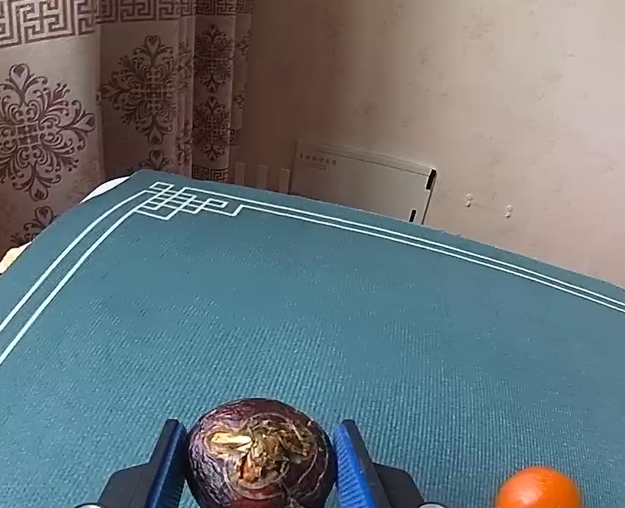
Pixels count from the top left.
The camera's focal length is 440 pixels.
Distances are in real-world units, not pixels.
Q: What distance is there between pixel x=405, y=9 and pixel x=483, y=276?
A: It comes to 40 inches.
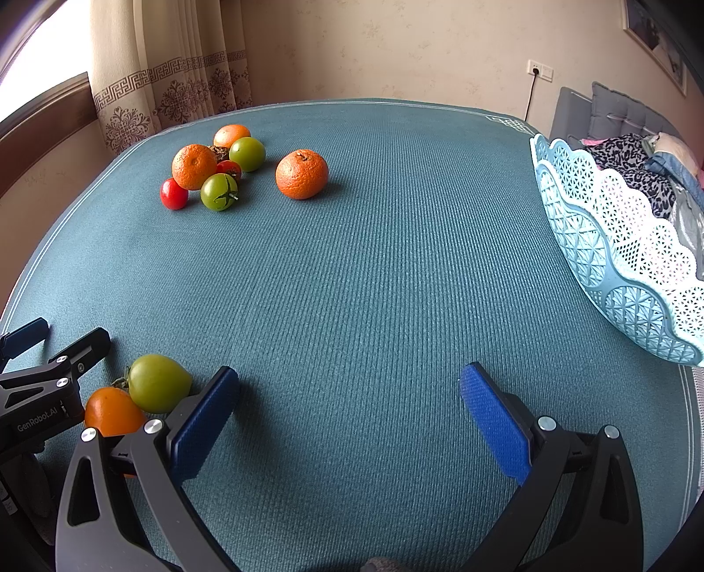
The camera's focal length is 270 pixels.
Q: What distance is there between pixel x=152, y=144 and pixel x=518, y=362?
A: It comes to 22 inches.
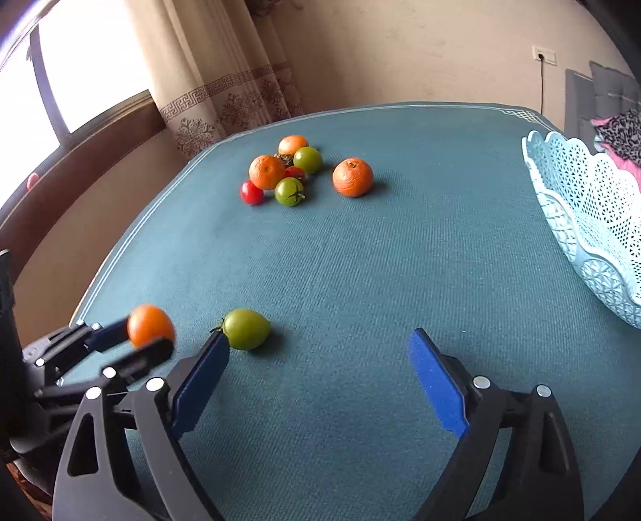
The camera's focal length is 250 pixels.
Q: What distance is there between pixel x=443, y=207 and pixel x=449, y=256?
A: It comes to 2 inches.
